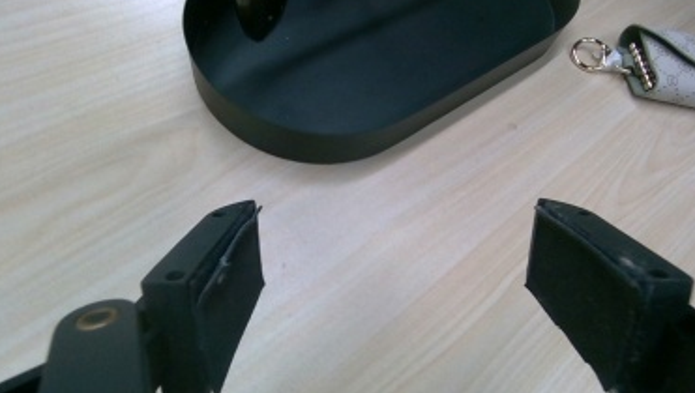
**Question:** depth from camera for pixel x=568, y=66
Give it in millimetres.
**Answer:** around 301 millimetres

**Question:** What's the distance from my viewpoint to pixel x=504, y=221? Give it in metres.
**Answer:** around 0.232 metres

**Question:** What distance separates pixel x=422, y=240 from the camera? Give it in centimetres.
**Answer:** around 21.8 centimetres

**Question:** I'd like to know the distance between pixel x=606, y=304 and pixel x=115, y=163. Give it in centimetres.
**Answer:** around 21.8 centimetres

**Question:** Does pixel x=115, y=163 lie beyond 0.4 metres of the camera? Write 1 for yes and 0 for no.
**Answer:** 0

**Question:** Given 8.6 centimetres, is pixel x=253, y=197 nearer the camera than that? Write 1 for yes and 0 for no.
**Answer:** 0

